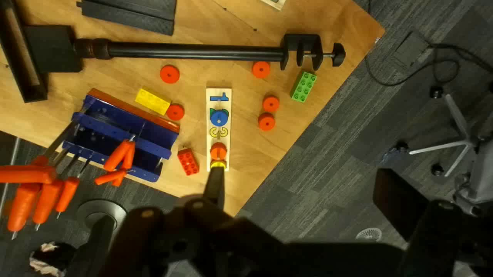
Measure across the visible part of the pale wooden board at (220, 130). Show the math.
Real span: about 5.4 cm
Edges: (206, 130), (230, 130)
Span in pixels = 230 - 206 = 24 px
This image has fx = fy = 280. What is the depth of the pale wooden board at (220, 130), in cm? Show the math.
Depth = focal length * real span / span in pixels = 280 * 5.4 / 24 = 63.0 cm
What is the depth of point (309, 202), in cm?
203.6
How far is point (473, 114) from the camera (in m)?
1.770
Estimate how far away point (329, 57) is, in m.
0.551
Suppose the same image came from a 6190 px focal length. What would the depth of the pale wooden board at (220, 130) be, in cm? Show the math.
Depth = focal length * real span / span in pixels = 6190 * 5.4 / 24 = 1392.8 cm
